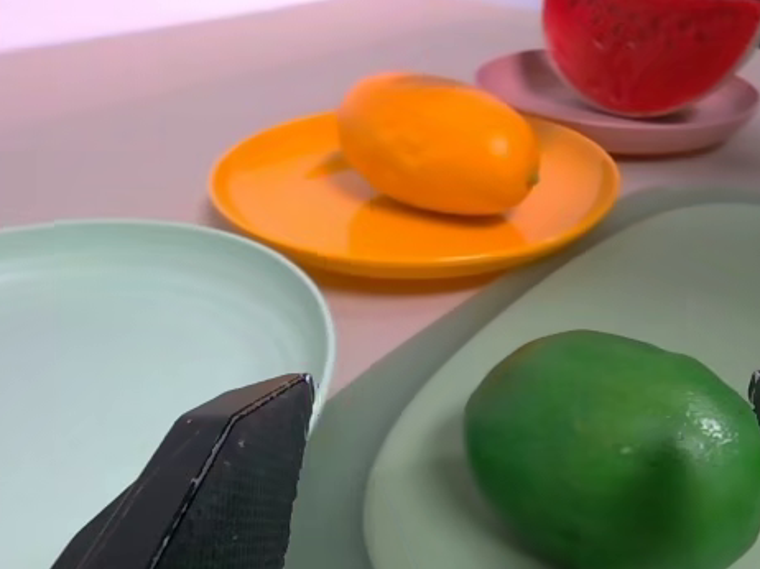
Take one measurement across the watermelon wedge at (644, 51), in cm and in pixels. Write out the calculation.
Real size ≈ 12.1 cm
Edges: (545, 39), (743, 63)
Apparent size = sqrt((743 - 545)^2 + (63 - 39)^2) = 199 px
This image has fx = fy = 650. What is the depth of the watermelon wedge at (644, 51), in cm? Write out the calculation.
Distance = focal length * real size / apparent size = 650 * 12.1 / 199 = 39.5 cm
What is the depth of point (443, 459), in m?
0.161
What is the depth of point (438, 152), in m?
0.262
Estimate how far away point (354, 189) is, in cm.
30.4
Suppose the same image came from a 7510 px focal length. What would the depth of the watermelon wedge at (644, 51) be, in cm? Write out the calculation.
Distance = focal length * real size / apparent size = 7510 * 12.1 / 199 = 456.6 cm
